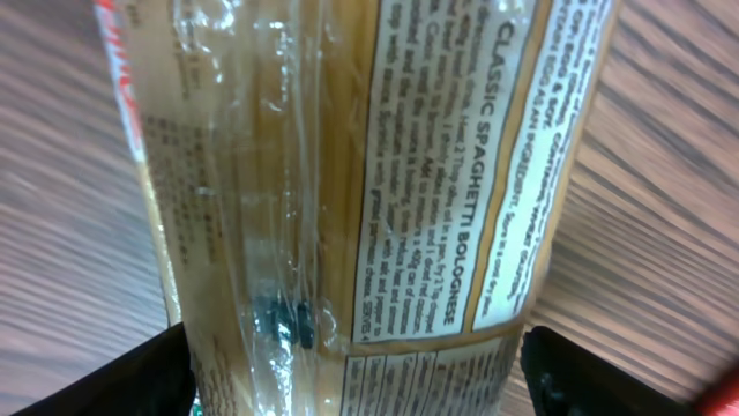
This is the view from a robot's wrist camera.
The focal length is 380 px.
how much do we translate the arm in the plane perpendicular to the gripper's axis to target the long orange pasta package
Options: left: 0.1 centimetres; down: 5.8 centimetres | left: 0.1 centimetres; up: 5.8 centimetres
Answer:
left: 0.1 centimetres; up: 5.8 centimetres
